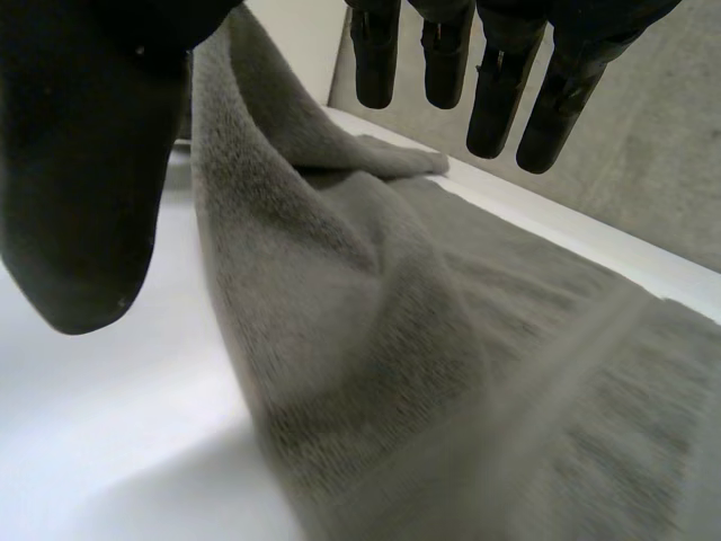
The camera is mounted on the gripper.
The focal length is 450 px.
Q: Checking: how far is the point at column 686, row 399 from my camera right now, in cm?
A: 27.3 cm
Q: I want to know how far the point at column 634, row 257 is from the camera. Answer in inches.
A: 21.2 in
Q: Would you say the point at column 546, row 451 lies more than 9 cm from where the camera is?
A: yep
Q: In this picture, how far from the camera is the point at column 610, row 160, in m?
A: 0.627 m
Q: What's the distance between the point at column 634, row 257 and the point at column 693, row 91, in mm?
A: 224 mm
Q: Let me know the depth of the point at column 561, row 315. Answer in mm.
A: 331 mm
